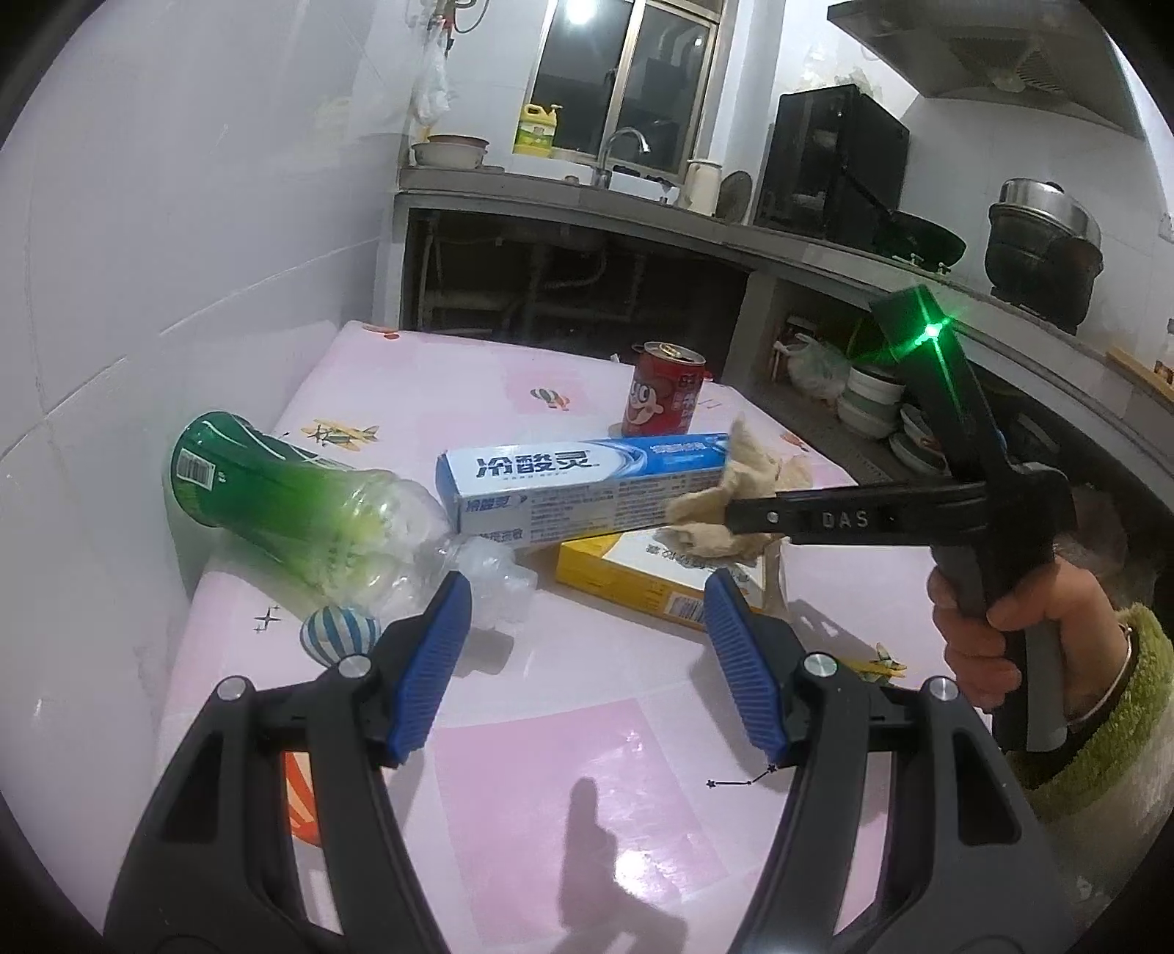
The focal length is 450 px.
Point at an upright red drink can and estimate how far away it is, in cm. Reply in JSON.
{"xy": [665, 390], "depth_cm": 39.2}
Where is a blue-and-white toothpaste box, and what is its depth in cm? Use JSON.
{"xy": [580, 485], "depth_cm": 22.6}
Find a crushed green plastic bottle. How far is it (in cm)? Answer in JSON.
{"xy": [294, 507], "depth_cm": 17.1}
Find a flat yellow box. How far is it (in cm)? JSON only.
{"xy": [646, 580], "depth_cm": 23.0}
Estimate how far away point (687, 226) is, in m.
1.16
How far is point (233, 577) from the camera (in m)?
0.18
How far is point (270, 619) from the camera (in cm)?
17.2
